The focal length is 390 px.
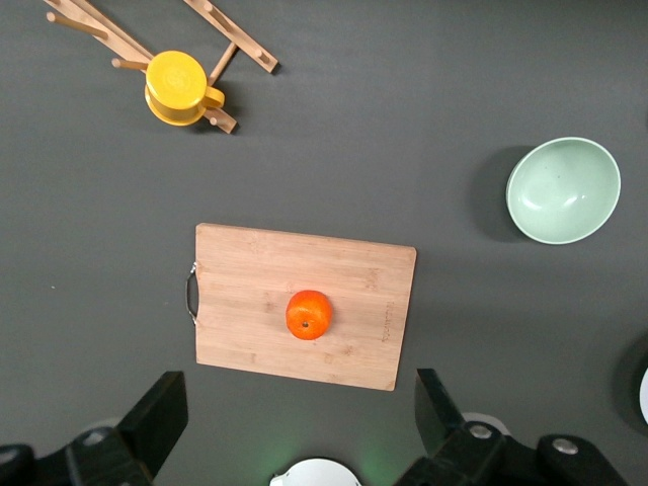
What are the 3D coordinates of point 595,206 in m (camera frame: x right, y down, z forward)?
(0.351, -0.054, 0.508)

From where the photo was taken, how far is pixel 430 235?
576 mm

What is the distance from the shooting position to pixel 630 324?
22.83 inches

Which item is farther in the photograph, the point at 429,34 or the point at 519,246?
the point at 519,246

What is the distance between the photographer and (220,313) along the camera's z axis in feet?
2.065

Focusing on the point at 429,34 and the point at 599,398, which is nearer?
the point at 429,34

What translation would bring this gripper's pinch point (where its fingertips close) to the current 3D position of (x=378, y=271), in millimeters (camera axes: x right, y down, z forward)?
(86, -26, 420)

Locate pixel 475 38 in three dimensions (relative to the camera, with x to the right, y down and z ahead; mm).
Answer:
(193, -272, 508)

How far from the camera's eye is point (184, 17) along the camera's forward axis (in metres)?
0.533

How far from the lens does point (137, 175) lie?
596 mm

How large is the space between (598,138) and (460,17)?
0.806 ft

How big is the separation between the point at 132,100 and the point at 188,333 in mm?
372

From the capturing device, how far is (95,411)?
71.2cm

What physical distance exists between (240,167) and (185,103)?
0.135 m

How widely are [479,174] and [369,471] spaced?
21.09 inches

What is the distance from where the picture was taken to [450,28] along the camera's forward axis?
50.7 cm

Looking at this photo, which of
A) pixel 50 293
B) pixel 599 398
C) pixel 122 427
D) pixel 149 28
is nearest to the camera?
pixel 122 427

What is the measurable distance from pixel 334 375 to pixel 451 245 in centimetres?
27.7

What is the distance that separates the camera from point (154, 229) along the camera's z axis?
2.017ft

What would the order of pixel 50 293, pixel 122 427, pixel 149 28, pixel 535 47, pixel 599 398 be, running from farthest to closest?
pixel 50 293
pixel 599 398
pixel 149 28
pixel 535 47
pixel 122 427

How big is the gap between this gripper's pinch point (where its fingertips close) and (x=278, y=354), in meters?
0.491

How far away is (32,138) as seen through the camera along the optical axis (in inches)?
23.50

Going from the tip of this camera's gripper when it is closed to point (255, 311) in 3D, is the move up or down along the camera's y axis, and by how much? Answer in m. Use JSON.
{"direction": "down", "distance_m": 0.039}

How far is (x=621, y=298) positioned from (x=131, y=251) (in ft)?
2.469

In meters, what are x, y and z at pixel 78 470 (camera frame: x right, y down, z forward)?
(-0.058, 0.052, 0.092)

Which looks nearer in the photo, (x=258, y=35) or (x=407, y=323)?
(x=258, y=35)

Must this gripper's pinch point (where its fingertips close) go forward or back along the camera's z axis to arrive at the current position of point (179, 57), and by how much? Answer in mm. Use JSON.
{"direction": "forward", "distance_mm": 284}
